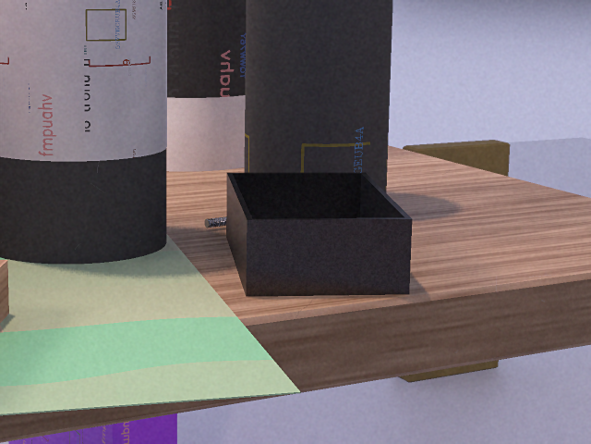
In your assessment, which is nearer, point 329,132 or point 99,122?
point 99,122

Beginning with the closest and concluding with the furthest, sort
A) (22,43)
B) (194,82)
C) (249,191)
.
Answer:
1. (22,43)
2. (249,191)
3. (194,82)

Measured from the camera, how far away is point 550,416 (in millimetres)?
2756

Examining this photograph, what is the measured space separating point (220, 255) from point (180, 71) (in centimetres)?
20.4

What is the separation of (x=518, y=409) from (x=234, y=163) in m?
2.161

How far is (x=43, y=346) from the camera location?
0.411m

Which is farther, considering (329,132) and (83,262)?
(329,132)

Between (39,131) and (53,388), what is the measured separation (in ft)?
0.511

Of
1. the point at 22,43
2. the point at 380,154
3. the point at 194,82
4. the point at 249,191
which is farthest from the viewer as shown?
the point at 194,82

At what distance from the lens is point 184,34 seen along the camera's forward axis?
70.9cm

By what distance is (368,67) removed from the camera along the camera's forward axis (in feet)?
1.961

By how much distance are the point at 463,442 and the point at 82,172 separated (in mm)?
2181

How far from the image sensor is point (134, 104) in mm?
514

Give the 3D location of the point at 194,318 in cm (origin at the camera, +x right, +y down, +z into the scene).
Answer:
(-3.4, 3.2, 44.4)

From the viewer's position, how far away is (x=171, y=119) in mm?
719

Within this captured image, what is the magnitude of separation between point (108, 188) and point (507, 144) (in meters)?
2.503

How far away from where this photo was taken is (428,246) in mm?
559

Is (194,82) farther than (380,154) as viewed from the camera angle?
Yes

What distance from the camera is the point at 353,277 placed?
0.478m

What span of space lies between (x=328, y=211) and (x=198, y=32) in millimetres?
183

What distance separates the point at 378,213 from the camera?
0.529 meters

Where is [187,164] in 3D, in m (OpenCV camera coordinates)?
(-0.058, -0.031, 0.724)

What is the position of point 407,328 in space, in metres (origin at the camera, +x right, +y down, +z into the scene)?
(0.040, 0.038, 0.479)
